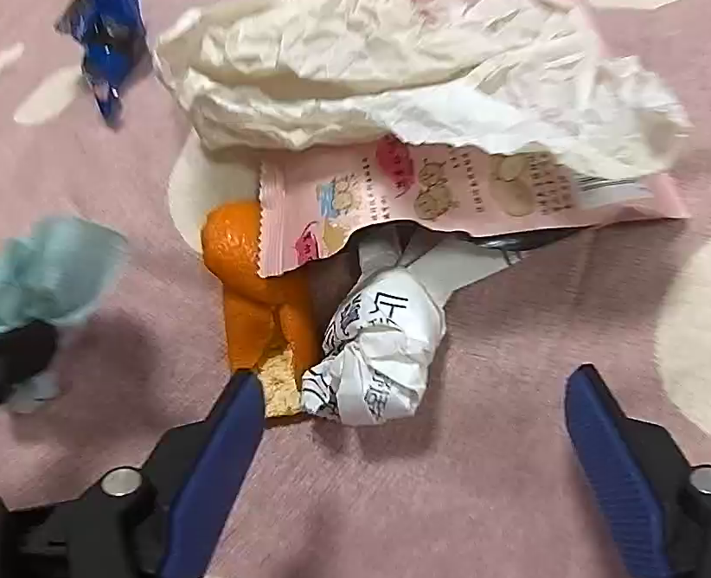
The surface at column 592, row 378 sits 0.10 m from the camera.
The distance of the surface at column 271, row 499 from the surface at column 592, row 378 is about 0.11 m.
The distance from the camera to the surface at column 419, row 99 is 0.13 m.
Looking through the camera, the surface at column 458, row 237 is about 0.16 m away.
